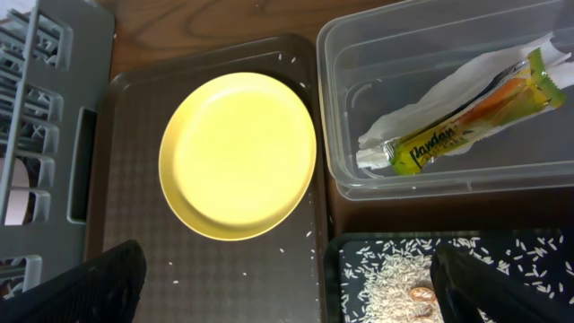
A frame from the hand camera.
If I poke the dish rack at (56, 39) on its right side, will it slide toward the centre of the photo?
no
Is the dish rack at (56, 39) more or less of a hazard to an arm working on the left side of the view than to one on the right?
more
